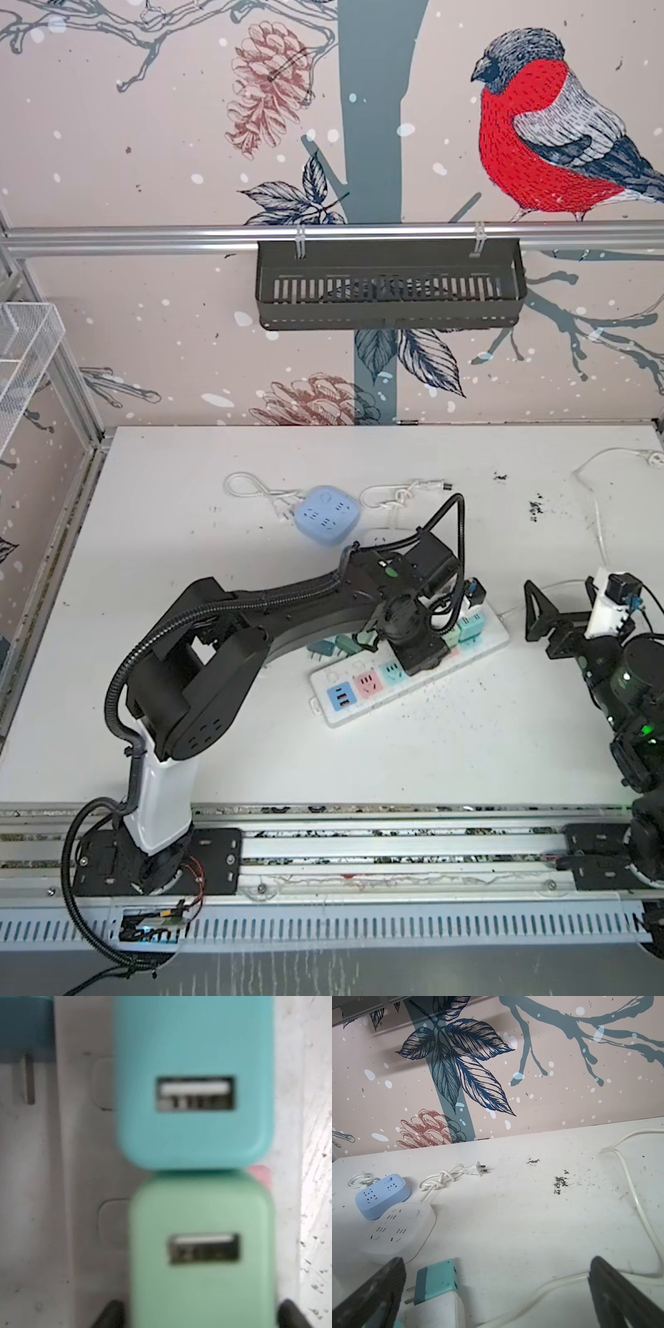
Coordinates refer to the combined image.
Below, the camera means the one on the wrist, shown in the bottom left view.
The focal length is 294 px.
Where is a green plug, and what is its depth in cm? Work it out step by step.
Position in the image: (202, 1295)
Edge pixels: (130, 1292), (276, 1292)
Apparent size = 276 − 130 = 146 px
Actual size ≈ 2.5 cm
Depth = focal length × actual size ÷ apparent size = 294 × 2.5 ÷ 146 = 5.0 cm
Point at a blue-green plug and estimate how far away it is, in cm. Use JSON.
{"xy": [193, 1027], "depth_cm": 4.5}
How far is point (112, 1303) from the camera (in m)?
0.09
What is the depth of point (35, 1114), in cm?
11.8
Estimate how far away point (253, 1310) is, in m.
0.05
